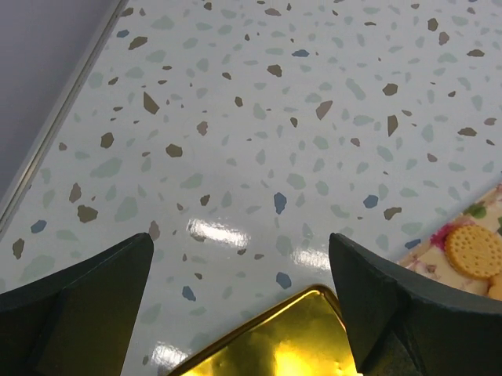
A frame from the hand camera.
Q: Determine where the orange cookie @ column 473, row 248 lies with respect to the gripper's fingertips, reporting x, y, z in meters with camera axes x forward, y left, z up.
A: [0.117, -0.199, -0.027]
